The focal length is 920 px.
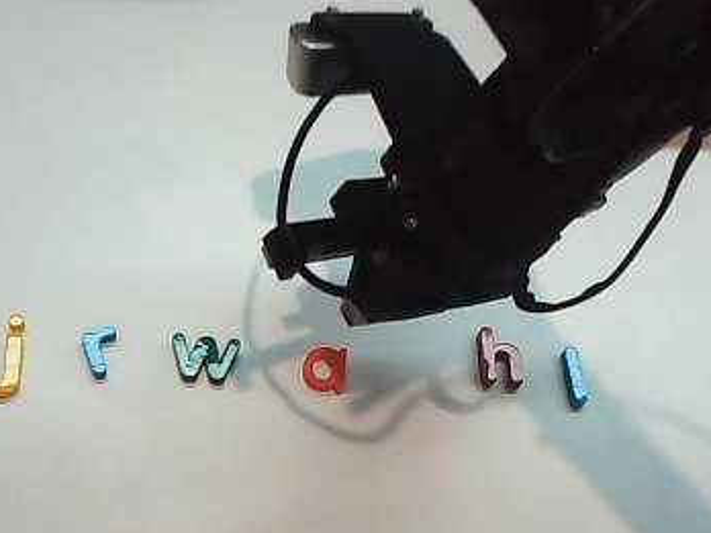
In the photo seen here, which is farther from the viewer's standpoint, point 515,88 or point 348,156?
point 348,156

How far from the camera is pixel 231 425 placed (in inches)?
16.70

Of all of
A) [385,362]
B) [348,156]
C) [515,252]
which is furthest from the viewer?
[348,156]

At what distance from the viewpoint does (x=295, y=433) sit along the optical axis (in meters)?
0.43

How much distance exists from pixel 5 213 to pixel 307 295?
15.8 centimetres

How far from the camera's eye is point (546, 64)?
276 mm

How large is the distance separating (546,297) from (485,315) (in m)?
0.04

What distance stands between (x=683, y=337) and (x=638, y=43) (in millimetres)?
292

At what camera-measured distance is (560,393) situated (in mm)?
463

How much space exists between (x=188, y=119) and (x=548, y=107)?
0.29m

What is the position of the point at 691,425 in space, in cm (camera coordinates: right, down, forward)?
(16.7, 8.0, 46.5)

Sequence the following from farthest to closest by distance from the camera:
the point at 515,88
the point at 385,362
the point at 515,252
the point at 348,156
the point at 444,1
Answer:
the point at 444,1 > the point at 348,156 > the point at 385,362 > the point at 515,252 > the point at 515,88

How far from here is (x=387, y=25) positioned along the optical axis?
38.1 cm

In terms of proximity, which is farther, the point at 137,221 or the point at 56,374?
the point at 137,221

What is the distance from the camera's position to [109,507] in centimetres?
39.4

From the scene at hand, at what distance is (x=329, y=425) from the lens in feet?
1.42

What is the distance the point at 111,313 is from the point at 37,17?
203 millimetres

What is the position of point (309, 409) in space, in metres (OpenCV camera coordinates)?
(-0.022, 0.068, 0.435)

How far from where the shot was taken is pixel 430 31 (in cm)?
38.8

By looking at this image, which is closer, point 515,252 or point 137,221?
point 515,252

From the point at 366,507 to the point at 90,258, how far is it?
18.4 cm

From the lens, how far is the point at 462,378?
0.46 m

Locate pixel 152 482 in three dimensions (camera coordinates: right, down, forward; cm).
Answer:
(-9.0, 9.6, 40.3)
